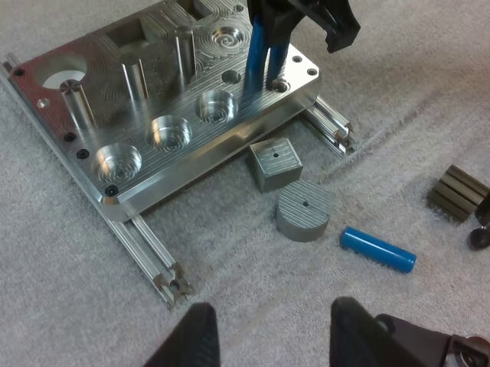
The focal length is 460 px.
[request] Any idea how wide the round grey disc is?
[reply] about 45 mm
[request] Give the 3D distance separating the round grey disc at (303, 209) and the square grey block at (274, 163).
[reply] about 53 mm
